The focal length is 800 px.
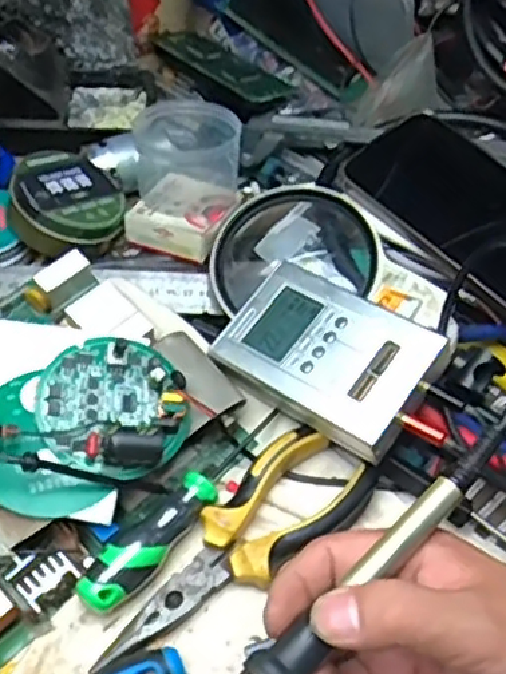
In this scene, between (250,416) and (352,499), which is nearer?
(352,499)

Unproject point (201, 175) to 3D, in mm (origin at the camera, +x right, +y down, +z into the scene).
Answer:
(-33, -103, 523)

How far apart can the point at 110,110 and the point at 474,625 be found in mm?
435

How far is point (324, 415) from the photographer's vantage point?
382 millimetres

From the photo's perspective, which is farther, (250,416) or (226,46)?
(226,46)

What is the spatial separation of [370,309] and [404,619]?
172 millimetres

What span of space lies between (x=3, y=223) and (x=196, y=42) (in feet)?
0.693

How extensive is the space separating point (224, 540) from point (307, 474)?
0.064m

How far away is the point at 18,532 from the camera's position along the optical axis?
35.7 cm

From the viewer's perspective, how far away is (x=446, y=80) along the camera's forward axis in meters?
0.591

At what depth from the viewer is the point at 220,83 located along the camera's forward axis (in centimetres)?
55.5

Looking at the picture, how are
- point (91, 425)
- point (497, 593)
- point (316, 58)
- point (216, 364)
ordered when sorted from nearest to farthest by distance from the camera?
point (497, 593) → point (91, 425) → point (216, 364) → point (316, 58)

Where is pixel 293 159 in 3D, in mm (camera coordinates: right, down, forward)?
(27, -118, 545)

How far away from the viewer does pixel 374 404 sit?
377 millimetres

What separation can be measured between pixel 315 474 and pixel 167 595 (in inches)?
3.92

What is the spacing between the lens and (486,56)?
1.709 feet

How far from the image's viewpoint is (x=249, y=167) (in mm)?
521

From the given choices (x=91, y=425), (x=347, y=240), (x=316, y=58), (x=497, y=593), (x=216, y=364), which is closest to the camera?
(x=497, y=593)

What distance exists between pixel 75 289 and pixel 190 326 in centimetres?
6.8

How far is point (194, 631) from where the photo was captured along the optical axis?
36.6cm

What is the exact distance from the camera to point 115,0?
55.0 cm

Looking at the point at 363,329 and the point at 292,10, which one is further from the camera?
the point at 292,10

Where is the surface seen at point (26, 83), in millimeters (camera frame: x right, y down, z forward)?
(-146, -163, 530)
